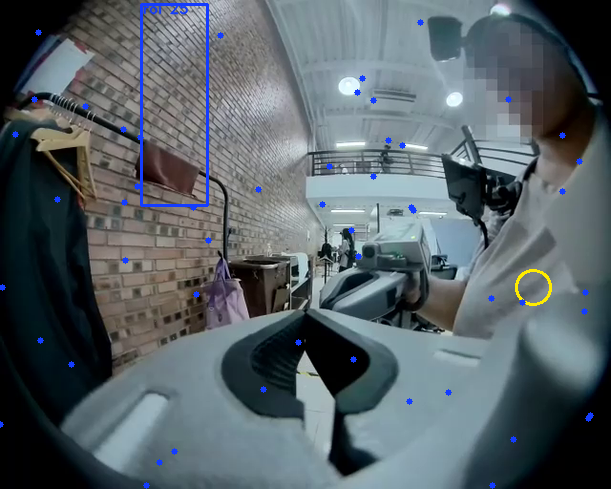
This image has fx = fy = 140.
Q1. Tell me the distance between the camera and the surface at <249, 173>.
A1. 1.34 m

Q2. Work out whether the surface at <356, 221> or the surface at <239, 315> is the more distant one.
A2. the surface at <356, 221>

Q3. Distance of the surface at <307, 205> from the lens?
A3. 4.11 m

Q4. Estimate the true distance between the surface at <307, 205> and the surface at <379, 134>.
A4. 3.96 m

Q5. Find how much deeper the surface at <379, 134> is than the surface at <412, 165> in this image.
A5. 0.87 m

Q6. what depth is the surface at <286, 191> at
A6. 2.40 m

